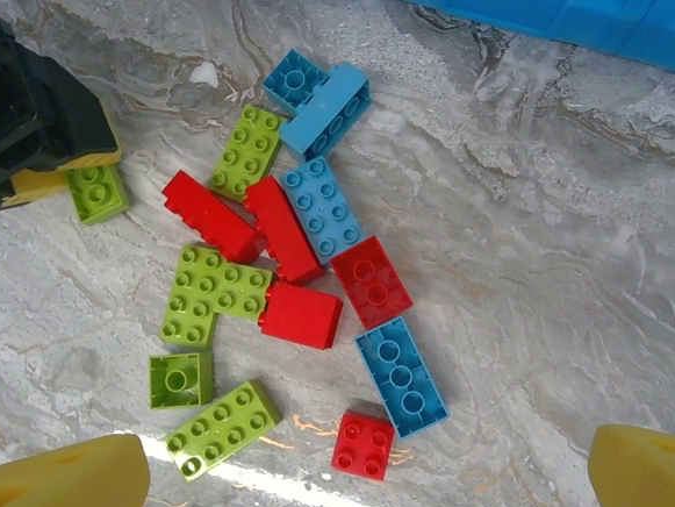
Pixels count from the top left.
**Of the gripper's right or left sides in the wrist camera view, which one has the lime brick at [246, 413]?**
Left

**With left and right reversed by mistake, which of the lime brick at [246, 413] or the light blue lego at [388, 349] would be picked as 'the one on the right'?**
The lime brick

